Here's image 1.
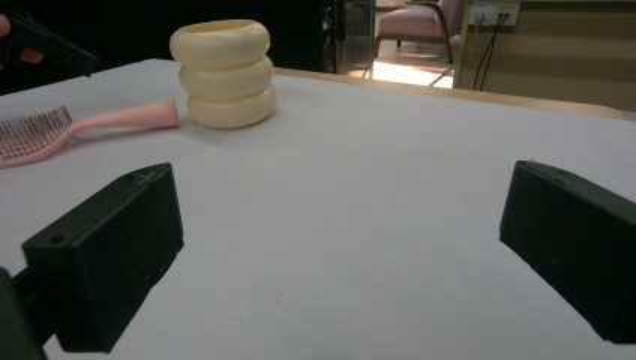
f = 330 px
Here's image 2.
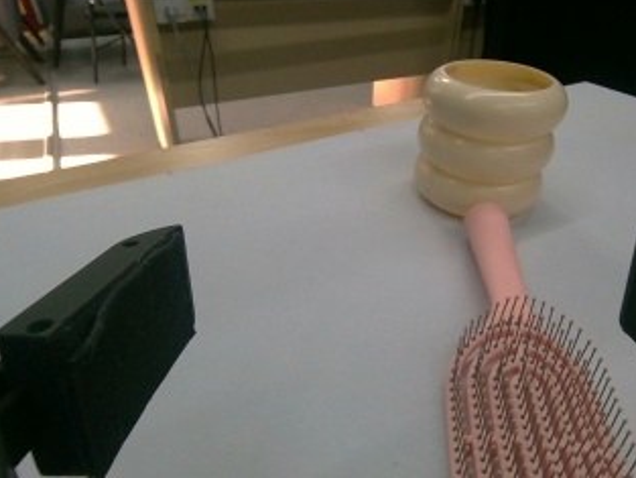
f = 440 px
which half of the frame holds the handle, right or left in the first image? Left.
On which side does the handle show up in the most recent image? Right.
